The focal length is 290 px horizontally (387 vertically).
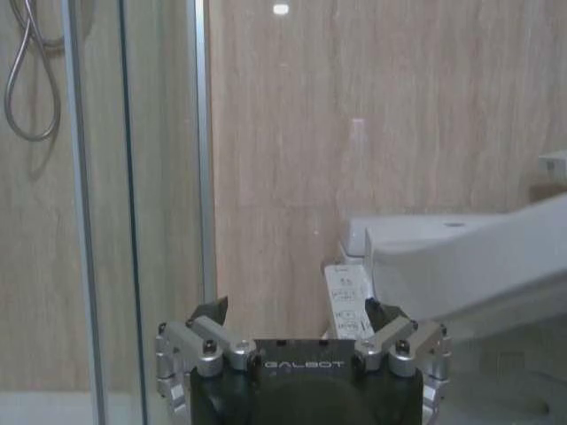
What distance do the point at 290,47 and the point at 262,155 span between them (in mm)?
246

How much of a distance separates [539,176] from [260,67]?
0.865 m

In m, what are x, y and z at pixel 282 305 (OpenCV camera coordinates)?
(-0.013, 0.200, 0.868)

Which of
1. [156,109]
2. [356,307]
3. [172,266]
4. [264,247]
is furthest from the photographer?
[264,247]

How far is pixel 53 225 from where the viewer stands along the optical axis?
863 mm

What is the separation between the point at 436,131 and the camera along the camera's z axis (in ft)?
2.777

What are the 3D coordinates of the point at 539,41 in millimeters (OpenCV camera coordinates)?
(724, -377, 821)

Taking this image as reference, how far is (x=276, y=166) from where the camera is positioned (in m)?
0.845

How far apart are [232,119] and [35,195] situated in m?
0.614

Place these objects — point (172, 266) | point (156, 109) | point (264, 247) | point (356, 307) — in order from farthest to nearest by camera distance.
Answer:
point (264, 247)
point (172, 266)
point (156, 109)
point (356, 307)

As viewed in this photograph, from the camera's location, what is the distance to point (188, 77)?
78.5cm

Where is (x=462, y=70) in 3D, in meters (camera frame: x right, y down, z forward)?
(0.515, -0.320, 0.834)

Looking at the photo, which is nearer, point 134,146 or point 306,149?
point 134,146

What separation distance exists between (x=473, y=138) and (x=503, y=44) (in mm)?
213

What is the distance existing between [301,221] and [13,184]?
2.799 feet

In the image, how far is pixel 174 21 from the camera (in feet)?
2.319

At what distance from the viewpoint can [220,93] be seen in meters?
0.836

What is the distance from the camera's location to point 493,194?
0.861 metres

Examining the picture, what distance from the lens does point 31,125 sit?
84.4cm

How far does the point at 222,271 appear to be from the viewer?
84.9 centimetres

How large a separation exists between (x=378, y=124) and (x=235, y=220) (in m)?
0.471

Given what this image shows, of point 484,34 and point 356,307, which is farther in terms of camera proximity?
point 484,34

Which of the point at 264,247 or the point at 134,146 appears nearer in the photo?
the point at 134,146
